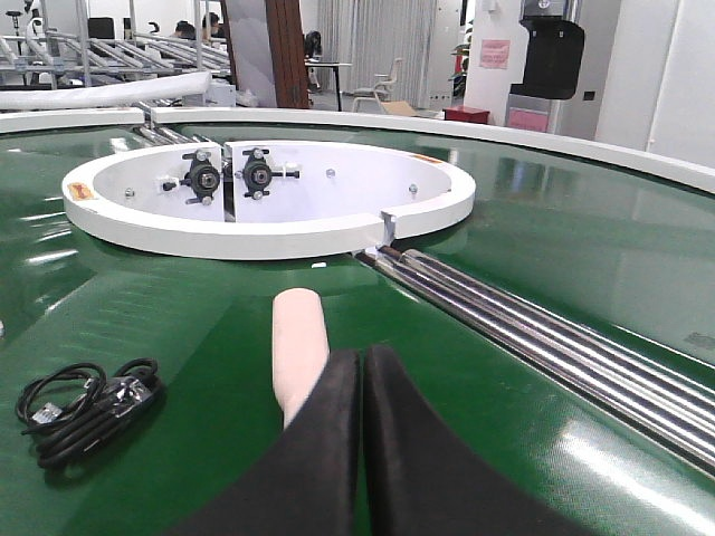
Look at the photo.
What's the distance to the broom at (299,336) from the camera position (centimetres)?
37.7 cm.
Lateral shift needed to align the end effector with the broom at (299,336) (centimetres)?
3.9 cm to the left.
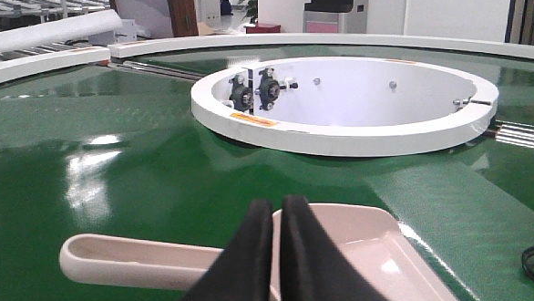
What's the distance to the dustpan at (388,258) from the camera position (centimetres)?
40.7 cm.
Lateral shift needed to align the end effector with the dustpan at (388,258) (centimetres)?
10.7 cm to the right.
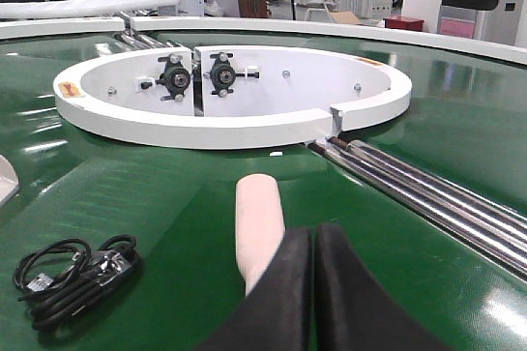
What's the distance to the broom at (259,224) from the camera position (centimetres)?
36.3 cm.
Lateral shift needed to align the end effector with the broom at (259,224) (centimetres)?
3.7 cm to the left.
